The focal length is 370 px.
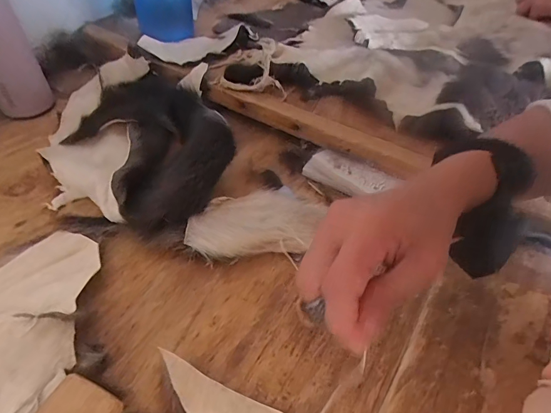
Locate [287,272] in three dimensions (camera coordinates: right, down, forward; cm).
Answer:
(1.1, 6.2, 34.8)

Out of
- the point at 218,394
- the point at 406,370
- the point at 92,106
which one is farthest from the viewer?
the point at 92,106

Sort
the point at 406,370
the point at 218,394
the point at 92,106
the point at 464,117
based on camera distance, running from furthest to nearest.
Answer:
the point at 92,106 > the point at 464,117 > the point at 406,370 > the point at 218,394

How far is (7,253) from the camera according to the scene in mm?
353

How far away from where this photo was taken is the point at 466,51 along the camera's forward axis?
534 millimetres

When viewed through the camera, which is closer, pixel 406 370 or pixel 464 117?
pixel 406 370

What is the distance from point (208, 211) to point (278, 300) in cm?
11.0

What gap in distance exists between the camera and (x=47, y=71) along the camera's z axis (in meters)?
0.551

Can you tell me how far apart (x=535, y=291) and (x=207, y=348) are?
1.018 ft

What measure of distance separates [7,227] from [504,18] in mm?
875

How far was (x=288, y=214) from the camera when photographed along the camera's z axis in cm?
38.2

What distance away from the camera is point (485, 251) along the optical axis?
12.32 inches

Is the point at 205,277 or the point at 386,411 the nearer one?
the point at 386,411

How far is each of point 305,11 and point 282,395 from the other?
0.653 meters

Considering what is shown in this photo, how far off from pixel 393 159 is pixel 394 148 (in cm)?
1.6

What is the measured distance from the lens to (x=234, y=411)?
0.264 m

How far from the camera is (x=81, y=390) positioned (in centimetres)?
22.8

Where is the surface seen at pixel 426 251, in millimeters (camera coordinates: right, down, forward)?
(77, 23, 189)

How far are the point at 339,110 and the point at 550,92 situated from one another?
25.8cm

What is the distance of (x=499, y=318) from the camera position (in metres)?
0.333

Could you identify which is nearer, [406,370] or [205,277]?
[406,370]

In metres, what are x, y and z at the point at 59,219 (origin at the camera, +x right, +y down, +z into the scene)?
(-0.220, 0.013, 0.378)

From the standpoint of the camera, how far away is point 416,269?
191 millimetres
